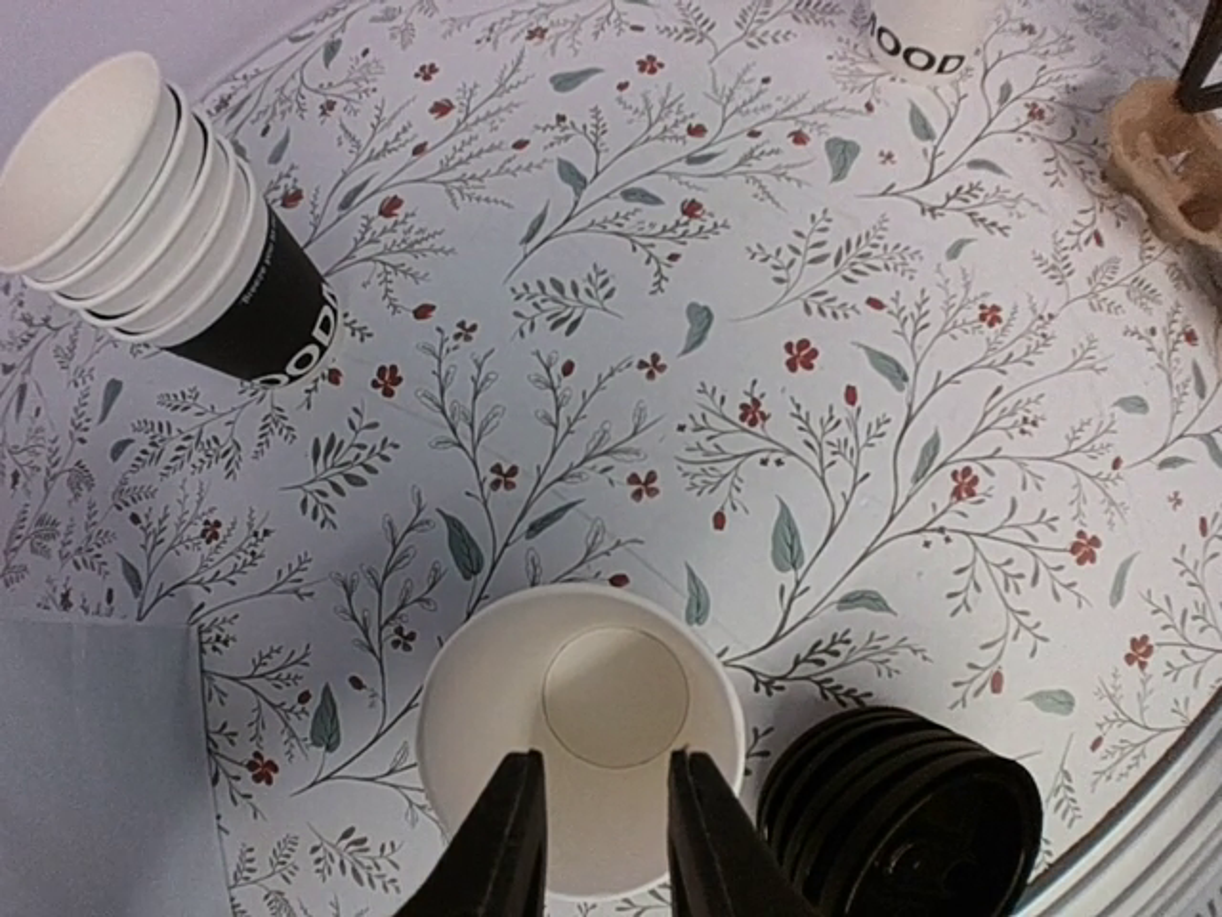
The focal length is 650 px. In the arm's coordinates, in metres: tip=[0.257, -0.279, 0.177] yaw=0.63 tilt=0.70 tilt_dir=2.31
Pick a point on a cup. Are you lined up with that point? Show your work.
Cup: at (587, 677)
Where the gripper would land if it went straight down: (646, 679)
Gap right in the picture ~ -0.024 m
Gap up in the picture ~ 0.000 m
Picture right, in the arm's axes = (cos(yaw), sin(yaw)) = (cos(0.63), sin(0.63)) = (0.808, 0.589)
Picture up, in the arm's axes = (-sin(yaw), cos(yaw)) = (-0.589, 0.808)
Move = gap right * picture right + gap up * picture up = -0.024 * (0.808, 0.589) + 0.000 * (-0.589, 0.808) = (-0.019, -0.014) m
Target = tip + move = (0.257, -0.279) + (-0.019, -0.014) = (0.238, -0.293) m
Length of the move = sqrt((-0.019)**2 + (-0.014)**2) = 0.024 m
Lined up (within 0.02 m)? 0.024 >= 0.02, so no
